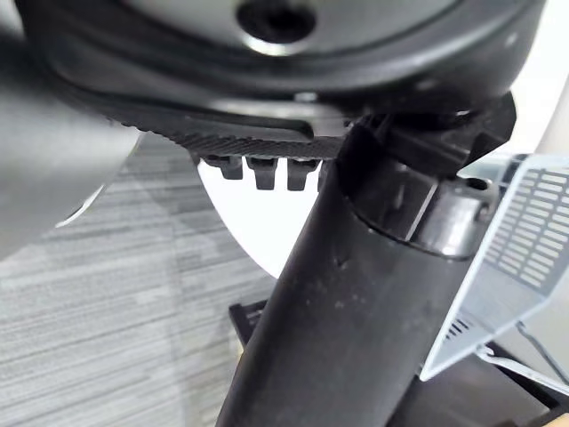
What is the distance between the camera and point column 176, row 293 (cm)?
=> 81.8 centimeters.
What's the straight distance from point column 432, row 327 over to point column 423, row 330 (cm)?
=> 0.3 centimeters.
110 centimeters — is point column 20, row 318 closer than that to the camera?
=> Yes.
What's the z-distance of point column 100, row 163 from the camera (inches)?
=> 5.7 inches.
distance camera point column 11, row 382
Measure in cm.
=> 71.6 centimeters.
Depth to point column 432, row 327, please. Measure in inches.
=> 2.4 inches.
